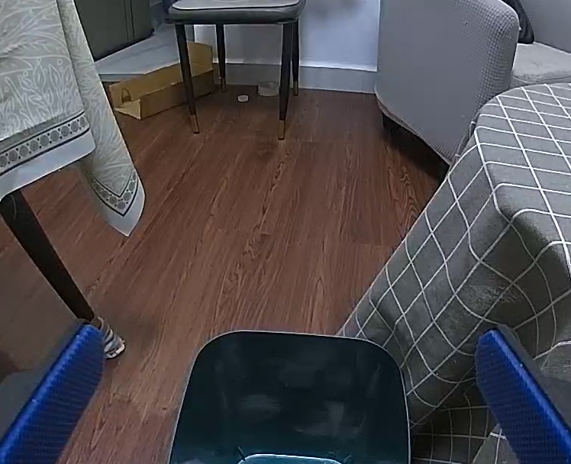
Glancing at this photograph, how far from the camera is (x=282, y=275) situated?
1010 mm

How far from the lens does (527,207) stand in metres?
0.295

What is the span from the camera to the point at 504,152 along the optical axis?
360mm

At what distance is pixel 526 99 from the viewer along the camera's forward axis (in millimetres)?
460

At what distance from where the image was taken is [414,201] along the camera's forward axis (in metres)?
1.228

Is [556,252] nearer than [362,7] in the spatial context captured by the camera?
Yes

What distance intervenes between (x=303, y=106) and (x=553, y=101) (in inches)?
51.89

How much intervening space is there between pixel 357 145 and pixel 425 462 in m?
1.114

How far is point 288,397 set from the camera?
1.963ft

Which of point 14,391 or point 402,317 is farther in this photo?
point 402,317

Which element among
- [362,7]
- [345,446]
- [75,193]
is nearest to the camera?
[345,446]

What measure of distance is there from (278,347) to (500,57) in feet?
2.761

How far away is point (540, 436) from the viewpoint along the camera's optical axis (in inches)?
3.01

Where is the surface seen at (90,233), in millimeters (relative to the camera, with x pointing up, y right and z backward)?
(-9, -496, -1123)

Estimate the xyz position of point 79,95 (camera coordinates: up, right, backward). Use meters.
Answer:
(0.157, -0.244, -0.498)

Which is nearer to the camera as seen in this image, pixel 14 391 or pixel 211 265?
pixel 14 391

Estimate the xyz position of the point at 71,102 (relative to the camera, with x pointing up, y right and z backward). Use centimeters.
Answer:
(14.4, -24.6, -48.3)

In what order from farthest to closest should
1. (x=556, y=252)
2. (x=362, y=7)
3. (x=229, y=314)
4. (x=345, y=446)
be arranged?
(x=362, y=7) → (x=229, y=314) → (x=345, y=446) → (x=556, y=252)

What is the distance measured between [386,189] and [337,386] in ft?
2.622

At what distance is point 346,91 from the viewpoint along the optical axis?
1835 millimetres

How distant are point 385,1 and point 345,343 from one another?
1100 mm

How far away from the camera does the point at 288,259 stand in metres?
1.054

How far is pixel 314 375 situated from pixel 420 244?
0.774ft
